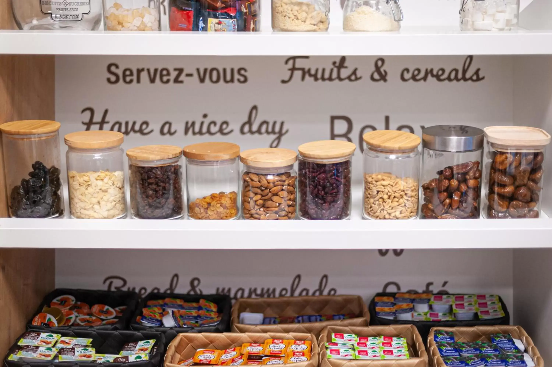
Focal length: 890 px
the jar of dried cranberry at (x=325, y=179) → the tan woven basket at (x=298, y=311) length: 1 foot
